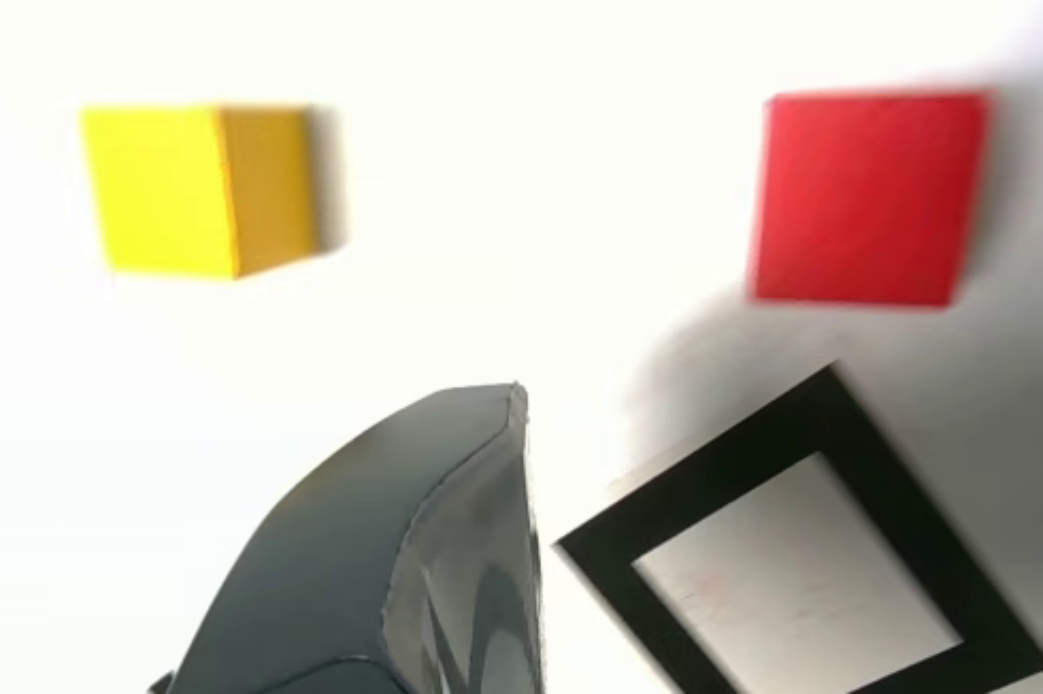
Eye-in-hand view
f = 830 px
Turning the image 90 degrees clockwise, in which half would the yellow cube at column 205, row 190 land, top or bottom?
Top.
Standing equally far from each, which of the yellow cube at column 205, row 190 or the black strip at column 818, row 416 would call for the longer focal length to fill the shot?
The yellow cube.
With a single light equally far from each, which of the yellow cube at column 205, row 190 or the black strip would shade a bigger patch of the surface behind it?
The black strip.
Which half of the photo could be discarded by mistake without losing the small red matte cube at column 871, row 171, right or left?
Left.
If the image were flipped so that up becomes down, which side of the small red matte cube at column 871, row 171 would the yellow cube at column 205, row 190 be on, right or left?
Left.
Would the small red matte cube at column 871, row 171 have a smaller row number than the black strip in an image array where row 0 is the top?
Yes.
